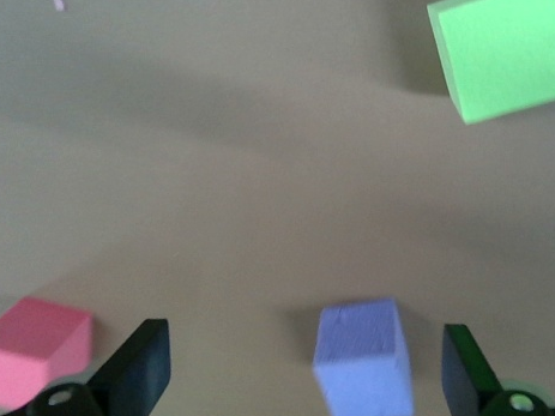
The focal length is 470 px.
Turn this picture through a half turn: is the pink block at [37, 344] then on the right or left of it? right
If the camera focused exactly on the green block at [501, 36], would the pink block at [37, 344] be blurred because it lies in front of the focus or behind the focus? behind the focus
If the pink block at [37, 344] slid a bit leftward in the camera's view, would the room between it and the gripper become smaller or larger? larger
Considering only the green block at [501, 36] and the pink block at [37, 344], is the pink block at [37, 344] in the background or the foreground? the background
